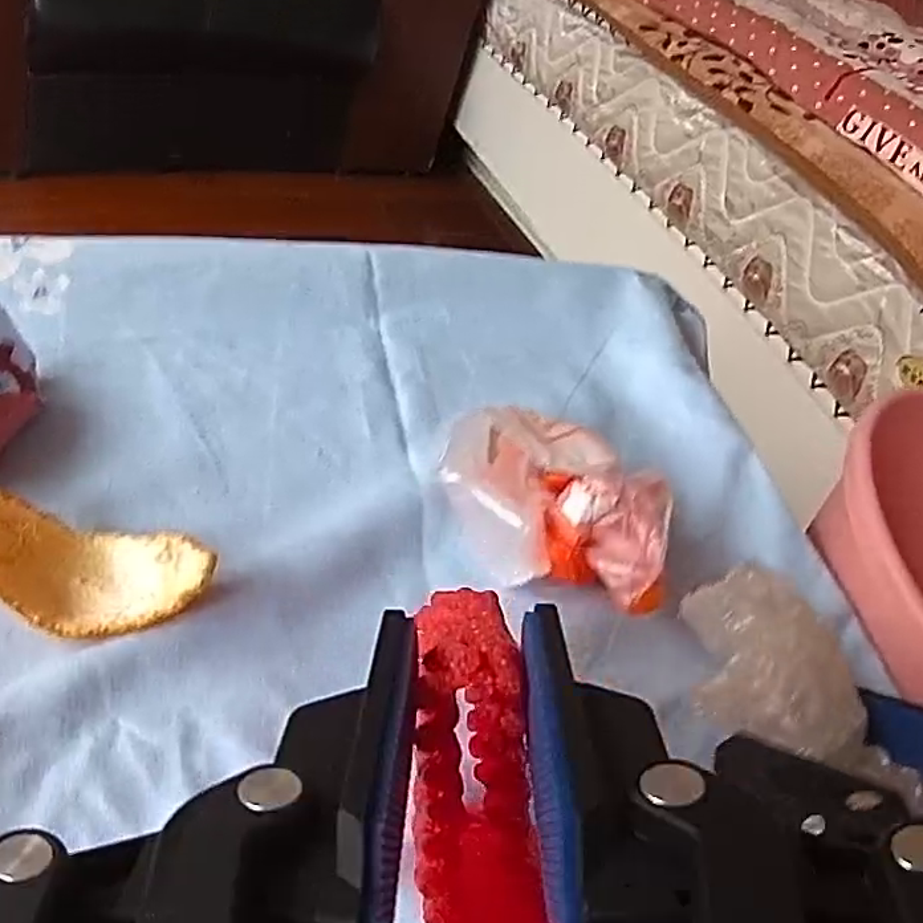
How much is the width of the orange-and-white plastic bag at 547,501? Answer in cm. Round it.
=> 5 centimeters
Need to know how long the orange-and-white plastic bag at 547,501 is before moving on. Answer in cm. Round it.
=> 7 centimeters
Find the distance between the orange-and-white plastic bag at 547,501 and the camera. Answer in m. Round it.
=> 0.25 meters
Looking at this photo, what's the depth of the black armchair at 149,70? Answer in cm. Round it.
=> 109 centimeters
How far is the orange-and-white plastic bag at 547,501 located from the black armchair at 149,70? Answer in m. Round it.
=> 1.14 meters
